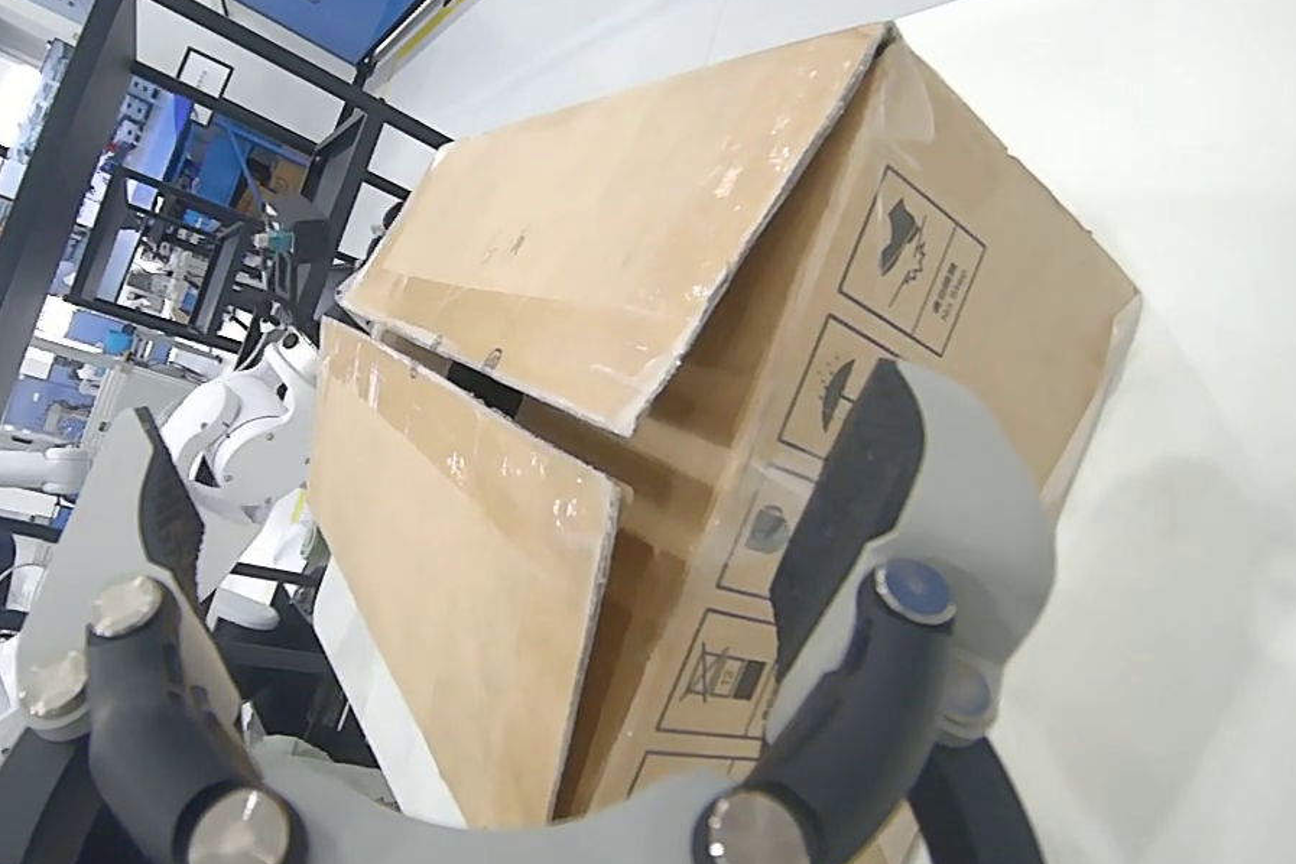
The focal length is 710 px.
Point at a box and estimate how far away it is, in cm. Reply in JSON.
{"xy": [556, 578], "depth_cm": 16.7}
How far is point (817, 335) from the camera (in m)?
0.168
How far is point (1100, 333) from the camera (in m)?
0.232
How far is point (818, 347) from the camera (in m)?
0.169
